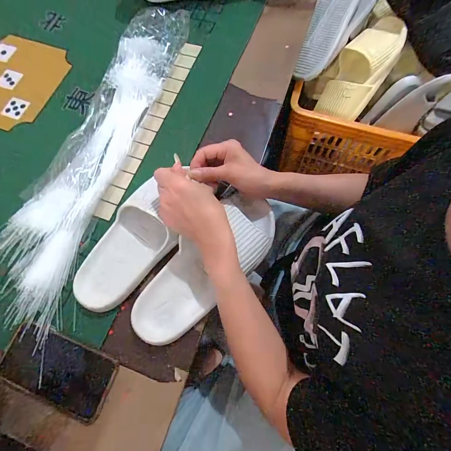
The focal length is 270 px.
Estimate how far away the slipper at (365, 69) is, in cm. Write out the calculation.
Opposite edges: (397, 17), (327, 116)
True span parallel to the image plane ~ 30.1 cm
Span in the image = sqrt((397 - 327)**2 + (116 - 17)**2) = 121 px
Distance = focal length * true span / span in the image = 270 * 30.1 / 121 = 67.2 cm
